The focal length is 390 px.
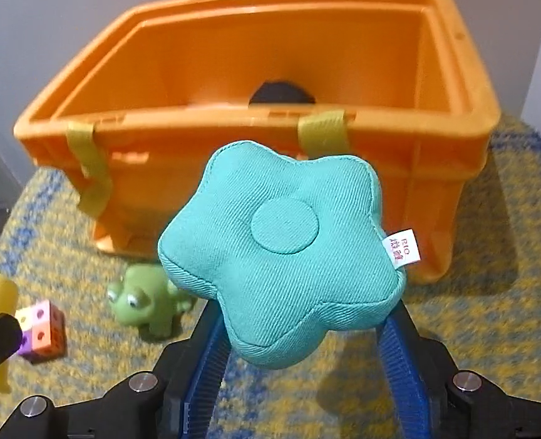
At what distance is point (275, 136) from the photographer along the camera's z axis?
170mm

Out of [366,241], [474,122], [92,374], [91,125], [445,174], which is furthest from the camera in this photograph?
[92,374]

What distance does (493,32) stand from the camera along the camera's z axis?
338mm

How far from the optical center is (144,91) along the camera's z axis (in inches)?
13.54

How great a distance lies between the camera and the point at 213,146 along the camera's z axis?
0.19 metres

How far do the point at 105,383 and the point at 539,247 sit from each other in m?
0.34

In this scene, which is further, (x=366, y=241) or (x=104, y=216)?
(x=104, y=216)

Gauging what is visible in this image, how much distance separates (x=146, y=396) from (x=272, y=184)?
0.07 m

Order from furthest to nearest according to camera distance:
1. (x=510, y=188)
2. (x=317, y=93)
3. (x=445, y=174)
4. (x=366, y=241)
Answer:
(x=317, y=93) → (x=510, y=188) → (x=445, y=174) → (x=366, y=241)

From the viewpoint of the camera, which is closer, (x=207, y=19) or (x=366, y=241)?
(x=366, y=241)

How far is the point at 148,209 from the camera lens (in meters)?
0.27

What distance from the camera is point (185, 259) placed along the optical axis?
116 mm

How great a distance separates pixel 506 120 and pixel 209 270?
369mm

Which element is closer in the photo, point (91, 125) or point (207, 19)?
point (91, 125)

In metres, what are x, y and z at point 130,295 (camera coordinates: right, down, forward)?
(-0.092, 0.050, 0.240)

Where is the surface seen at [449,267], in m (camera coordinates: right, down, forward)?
(0.125, 0.035, 0.250)

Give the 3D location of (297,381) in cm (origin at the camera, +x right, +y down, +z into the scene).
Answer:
(1.6, 10.2, 22.8)

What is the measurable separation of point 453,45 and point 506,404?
199 mm

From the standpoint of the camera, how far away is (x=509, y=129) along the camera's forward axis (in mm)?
332

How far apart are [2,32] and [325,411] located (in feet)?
2.06

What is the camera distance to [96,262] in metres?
0.31

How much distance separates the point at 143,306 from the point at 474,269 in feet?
0.75

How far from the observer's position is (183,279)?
4.61 inches
